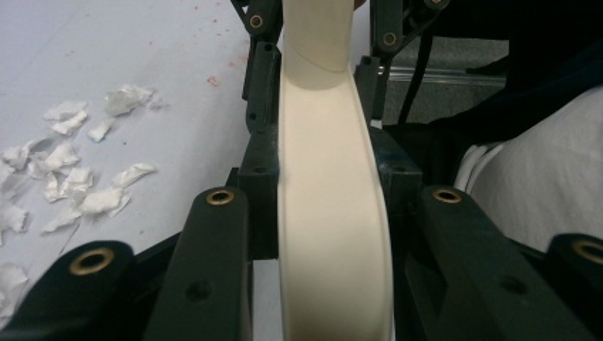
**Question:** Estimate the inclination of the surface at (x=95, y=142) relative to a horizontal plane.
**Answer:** approximately 0°

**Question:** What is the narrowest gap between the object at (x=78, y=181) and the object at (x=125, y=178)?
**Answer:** approximately 0.6 inches

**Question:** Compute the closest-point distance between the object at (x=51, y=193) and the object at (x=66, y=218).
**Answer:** approximately 0.5 inches

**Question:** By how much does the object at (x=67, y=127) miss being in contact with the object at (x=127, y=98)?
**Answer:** approximately 0.6 inches

